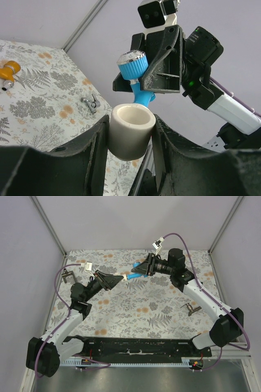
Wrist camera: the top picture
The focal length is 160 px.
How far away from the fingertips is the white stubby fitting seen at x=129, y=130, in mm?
40mm
